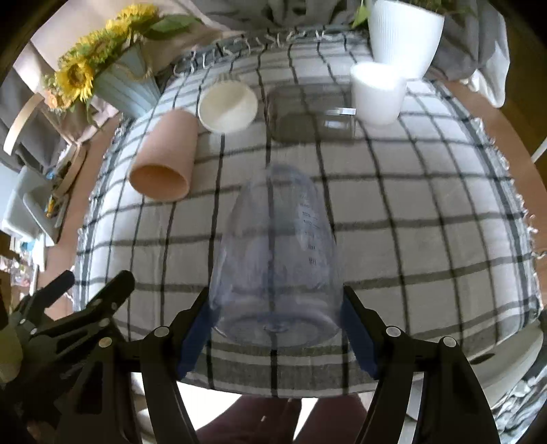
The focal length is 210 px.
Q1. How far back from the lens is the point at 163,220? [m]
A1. Looks like 0.229 meters.

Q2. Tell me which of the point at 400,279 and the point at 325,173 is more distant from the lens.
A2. The point at 325,173, it's more distant.

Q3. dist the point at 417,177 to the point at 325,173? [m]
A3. approx 0.104 meters

